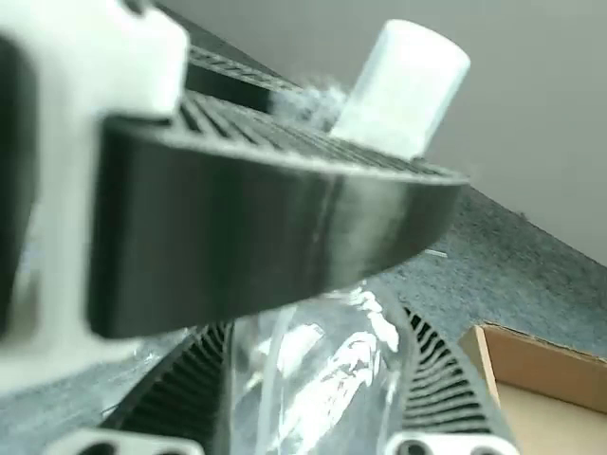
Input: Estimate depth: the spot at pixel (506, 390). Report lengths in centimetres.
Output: The spot at pixel (506, 390) sits about 26.4 centimetres away.
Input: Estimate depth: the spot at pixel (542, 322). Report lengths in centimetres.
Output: The spot at pixel (542, 322) sits about 32.8 centimetres away.
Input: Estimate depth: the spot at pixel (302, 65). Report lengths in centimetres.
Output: The spot at pixel (302, 65) sits about 50.3 centimetres away.
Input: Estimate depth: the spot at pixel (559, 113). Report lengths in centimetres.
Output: The spot at pixel (559, 113) sits about 38.5 centimetres away.
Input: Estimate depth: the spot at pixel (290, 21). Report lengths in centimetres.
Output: The spot at pixel (290, 21) sits about 48.7 centimetres away.
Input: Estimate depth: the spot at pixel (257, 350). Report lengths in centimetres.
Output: The spot at pixel (257, 350) sits about 9.9 centimetres away.
